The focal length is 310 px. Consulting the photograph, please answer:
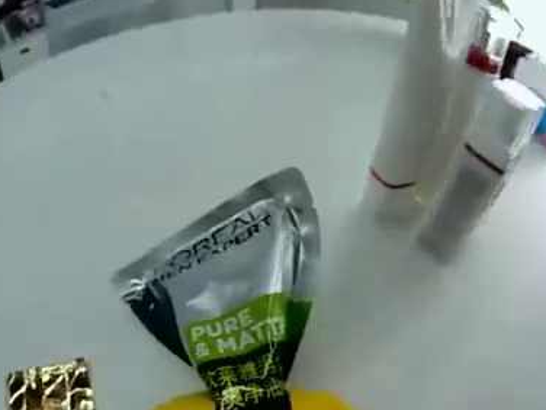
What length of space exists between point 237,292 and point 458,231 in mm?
143

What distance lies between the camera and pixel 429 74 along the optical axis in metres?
0.135

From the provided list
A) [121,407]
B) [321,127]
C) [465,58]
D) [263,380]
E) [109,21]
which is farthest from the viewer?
[109,21]

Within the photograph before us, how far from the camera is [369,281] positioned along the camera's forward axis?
175mm

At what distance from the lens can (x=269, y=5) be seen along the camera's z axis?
276.2cm

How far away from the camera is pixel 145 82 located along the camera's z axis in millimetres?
389

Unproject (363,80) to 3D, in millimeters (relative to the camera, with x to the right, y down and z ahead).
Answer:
(136, -188, 422)

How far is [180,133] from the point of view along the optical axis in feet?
0.926

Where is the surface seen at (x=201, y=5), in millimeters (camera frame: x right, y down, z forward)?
(-372, -1191, 1494)

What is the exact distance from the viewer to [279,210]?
5.53 inches

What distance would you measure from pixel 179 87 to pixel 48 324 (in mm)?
319

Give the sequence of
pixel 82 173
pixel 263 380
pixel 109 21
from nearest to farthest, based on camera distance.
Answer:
1. pixel 263 380
2. pixel 82 173
3. pixel 109 21

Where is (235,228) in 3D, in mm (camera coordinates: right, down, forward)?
(-17, 11, 140)

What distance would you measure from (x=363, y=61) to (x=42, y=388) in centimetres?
60.7

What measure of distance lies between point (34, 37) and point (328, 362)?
2.284 metres

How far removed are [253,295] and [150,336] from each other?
0.236ft

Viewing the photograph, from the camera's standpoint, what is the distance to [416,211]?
0.657 feet

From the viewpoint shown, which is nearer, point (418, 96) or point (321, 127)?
point (418, 96)

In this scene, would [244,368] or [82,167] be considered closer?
[244,368]

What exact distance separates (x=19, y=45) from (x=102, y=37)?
1.259 m

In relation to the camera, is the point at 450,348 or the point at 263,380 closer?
the point at 263,380

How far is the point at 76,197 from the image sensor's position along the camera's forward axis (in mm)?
216

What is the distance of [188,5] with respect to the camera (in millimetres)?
1463
